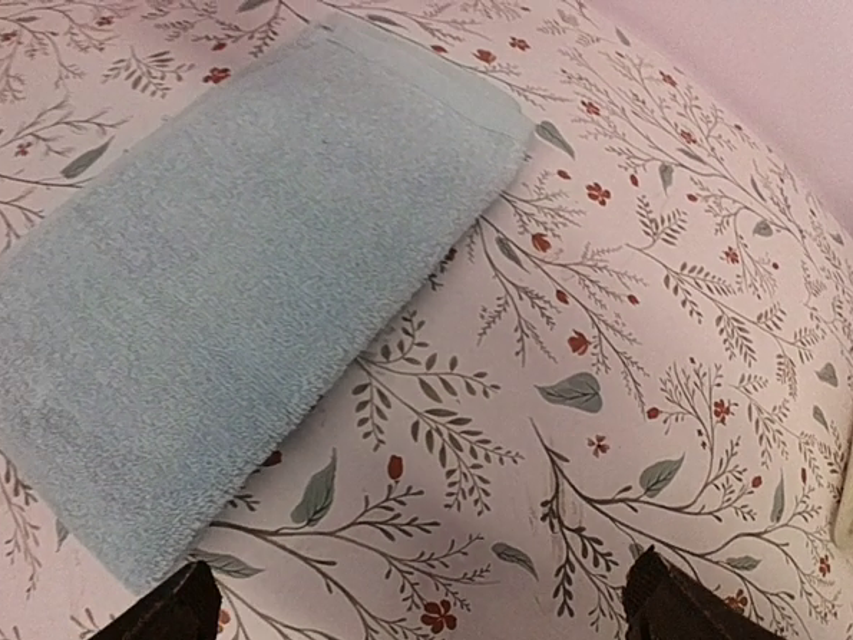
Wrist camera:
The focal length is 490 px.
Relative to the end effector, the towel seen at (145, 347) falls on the left.
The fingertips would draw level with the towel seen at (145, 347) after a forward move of 4.0 inches.
